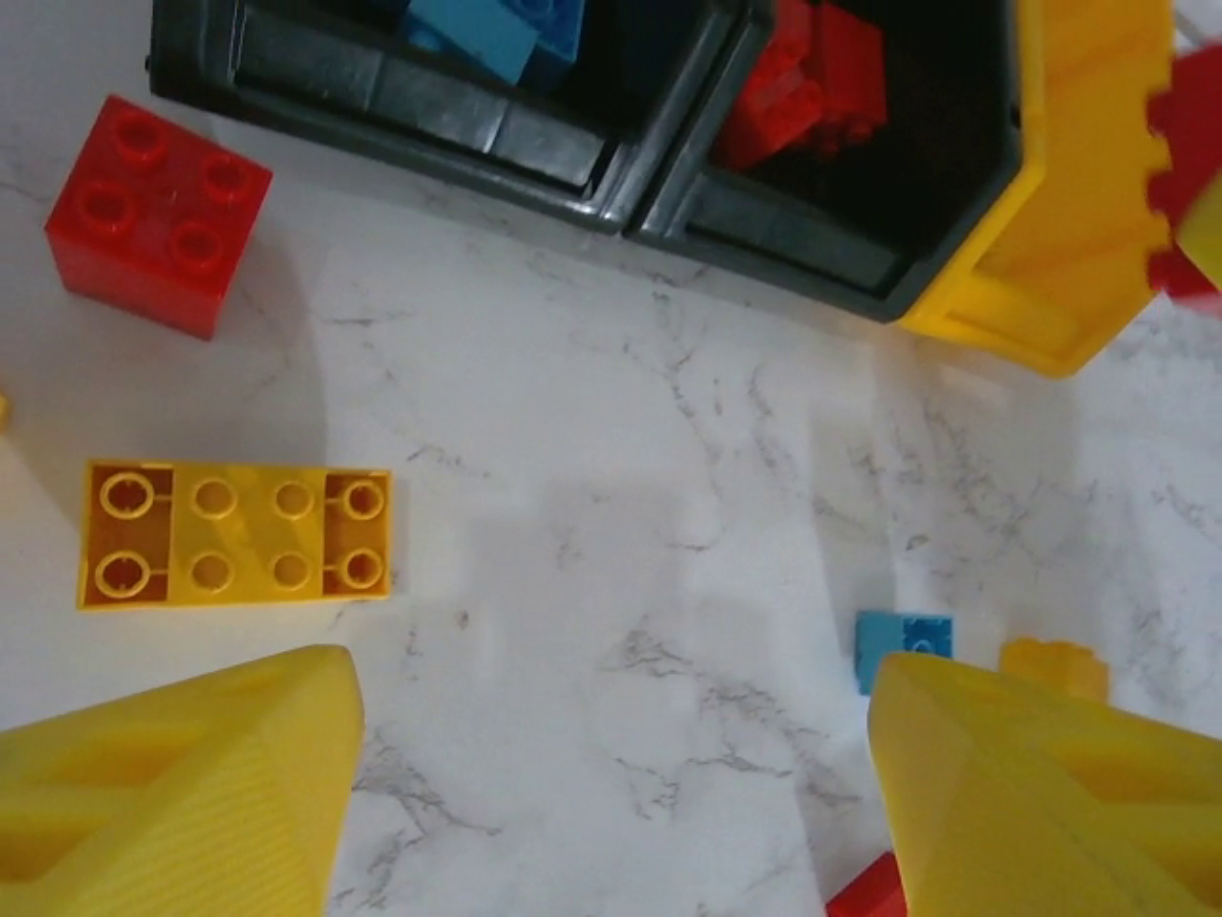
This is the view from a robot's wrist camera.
Given that the yellow lego at (180, 533) won't move, must the yellow brick at (1062, 667) go left or right to reach it?
=> left
Based on the image, is the yellow lego at (180, 533) less than 0.06 m across?
=> yep
If the yellow lego at (180, 533) were picked up and set down at the blue brick at (884, 631), which way would it have moved across the image: left or right?
=> right
